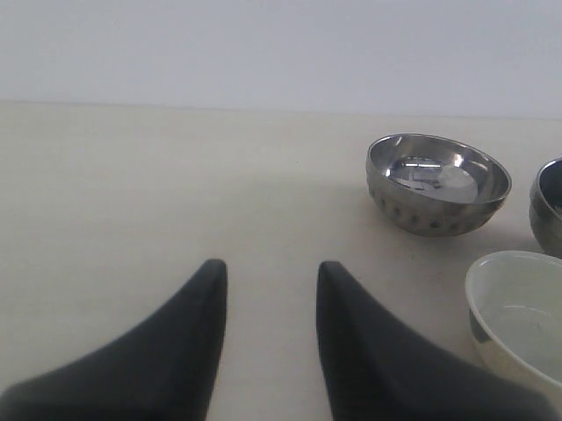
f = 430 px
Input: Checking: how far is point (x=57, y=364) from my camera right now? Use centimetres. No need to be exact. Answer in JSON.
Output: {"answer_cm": 29}
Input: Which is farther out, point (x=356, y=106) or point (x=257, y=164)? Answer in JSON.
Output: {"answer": "point (x=356, y=106)"}
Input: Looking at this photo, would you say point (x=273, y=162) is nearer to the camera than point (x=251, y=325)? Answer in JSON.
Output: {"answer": false}
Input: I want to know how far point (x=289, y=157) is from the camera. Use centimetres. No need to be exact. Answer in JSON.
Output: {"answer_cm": 57}
